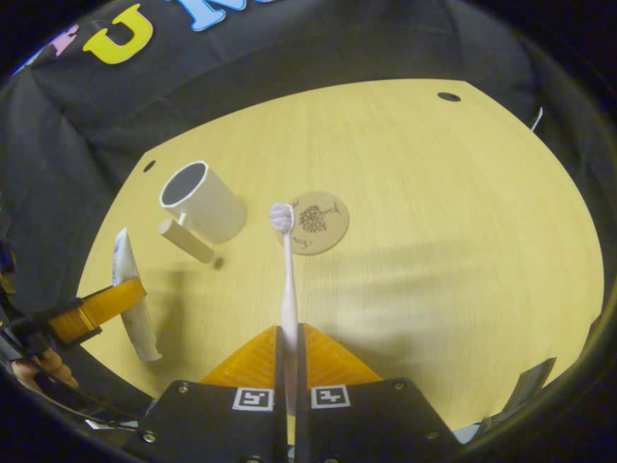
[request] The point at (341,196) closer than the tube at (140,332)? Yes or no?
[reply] no
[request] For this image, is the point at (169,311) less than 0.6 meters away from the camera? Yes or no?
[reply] yes
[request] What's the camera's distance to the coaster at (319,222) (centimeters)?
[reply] 26.8
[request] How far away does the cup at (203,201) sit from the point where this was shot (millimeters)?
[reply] 231
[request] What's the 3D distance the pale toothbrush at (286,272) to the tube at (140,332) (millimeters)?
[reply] 176
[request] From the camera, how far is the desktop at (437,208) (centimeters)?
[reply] 23.9
